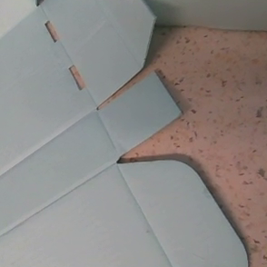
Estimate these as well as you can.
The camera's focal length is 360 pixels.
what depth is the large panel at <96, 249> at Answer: 218 mm
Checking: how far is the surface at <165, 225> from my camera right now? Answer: 207 mm
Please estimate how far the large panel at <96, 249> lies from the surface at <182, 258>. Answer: 51 mm
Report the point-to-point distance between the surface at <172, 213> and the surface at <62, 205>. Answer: 72 mm
